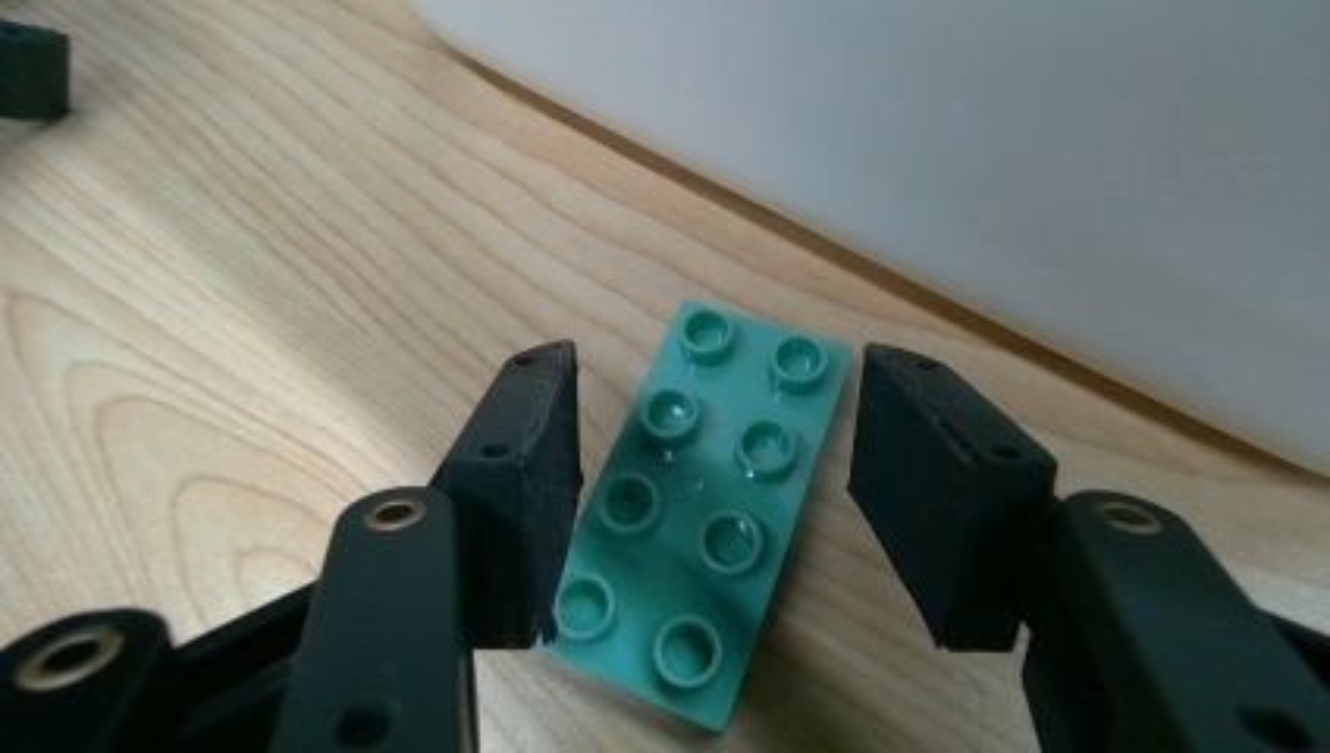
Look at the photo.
> How far is the white bin from me, looking through this camera in millimeters?
Estimated at 88 millimeters.
> How far should the jaws open to grab the green brick in millimeters?
The green brick: about 30 millimeters.
> What's the physical length of the green brick in millimeters?
Around 62 millimeters long.
> Need the farther of the counter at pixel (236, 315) and the green brick from the camera.
The counter, it's more distant.
